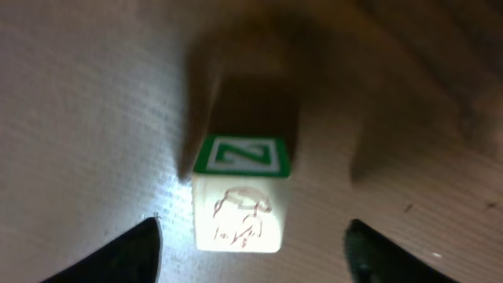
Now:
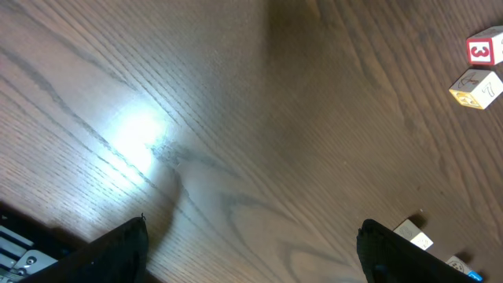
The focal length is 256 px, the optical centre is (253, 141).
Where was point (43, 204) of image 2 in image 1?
out of view
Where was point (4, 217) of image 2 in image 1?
out of view
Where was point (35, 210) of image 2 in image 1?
out of view
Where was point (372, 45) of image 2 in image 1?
out of view
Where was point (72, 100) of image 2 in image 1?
out of view
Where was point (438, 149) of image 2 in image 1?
[443, 86]
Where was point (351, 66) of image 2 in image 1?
out of view
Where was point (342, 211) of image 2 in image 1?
out of view
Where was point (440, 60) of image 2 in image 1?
out of view
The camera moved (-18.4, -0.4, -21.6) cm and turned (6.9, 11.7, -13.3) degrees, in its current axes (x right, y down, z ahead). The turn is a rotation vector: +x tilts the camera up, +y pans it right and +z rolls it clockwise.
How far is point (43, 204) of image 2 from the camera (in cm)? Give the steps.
In image 1: out of view, so can't triangulate
Estimated depth ~ 28.9 cm
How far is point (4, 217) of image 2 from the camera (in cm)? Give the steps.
In image 1: out of view, so can't triangulate
Estimated depth ~ 28.1 cm
